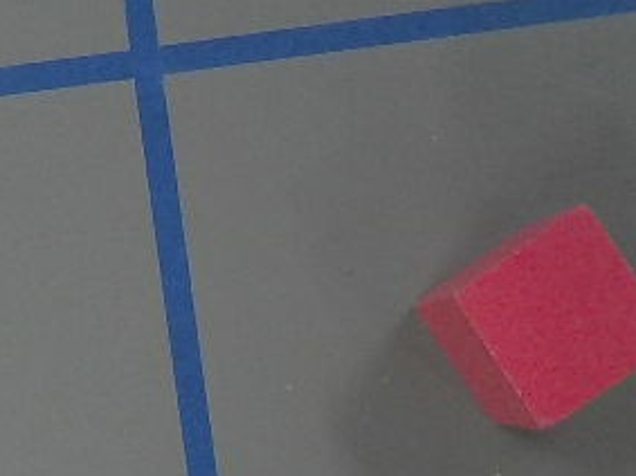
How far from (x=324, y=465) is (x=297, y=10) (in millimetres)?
157

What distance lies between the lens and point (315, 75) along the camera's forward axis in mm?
369

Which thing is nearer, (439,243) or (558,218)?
(558,218)

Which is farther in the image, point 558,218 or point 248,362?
point 248,362

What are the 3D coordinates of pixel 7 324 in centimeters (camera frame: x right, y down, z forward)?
(-10.5, 2.9, 34.4)

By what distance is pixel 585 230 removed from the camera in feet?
1.059

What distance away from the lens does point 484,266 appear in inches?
13.20

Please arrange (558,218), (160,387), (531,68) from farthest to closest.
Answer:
(531,68) → (160,387) → (558,218)

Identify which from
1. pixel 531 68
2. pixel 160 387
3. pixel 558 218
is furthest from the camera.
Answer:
pixel 531 68

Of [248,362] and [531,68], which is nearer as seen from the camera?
[248,362]

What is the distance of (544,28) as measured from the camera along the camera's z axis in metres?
0.382

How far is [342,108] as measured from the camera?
1.211ft

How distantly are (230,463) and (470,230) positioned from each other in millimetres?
115

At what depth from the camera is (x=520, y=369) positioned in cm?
31.5

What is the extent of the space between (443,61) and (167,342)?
0.136m

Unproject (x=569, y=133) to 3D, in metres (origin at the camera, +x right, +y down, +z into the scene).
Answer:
(0.085, -0.035, 0.379)

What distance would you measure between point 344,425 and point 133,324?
0.263 feet

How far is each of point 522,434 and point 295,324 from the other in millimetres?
87

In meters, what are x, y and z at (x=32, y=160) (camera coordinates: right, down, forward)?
(-0.097, -0.027, 0.352)

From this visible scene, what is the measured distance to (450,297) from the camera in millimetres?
320

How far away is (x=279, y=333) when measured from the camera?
357mm

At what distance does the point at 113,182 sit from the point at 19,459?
10.0cm

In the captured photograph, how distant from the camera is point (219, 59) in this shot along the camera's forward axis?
0.365 metres
